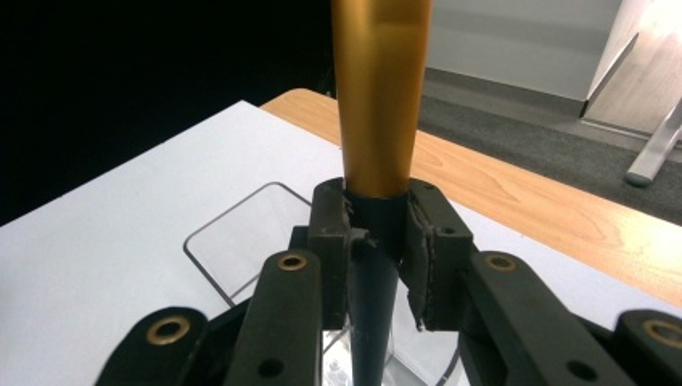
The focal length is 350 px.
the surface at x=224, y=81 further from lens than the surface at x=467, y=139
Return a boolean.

False

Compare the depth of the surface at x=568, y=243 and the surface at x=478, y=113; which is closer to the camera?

The surface at x=568, y=243

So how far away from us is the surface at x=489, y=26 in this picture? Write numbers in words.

One hundred forty-nine centimetres

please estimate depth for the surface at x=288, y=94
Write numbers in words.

Fifty-four centimetres

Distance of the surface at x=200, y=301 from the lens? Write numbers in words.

Twenty-six centimetres

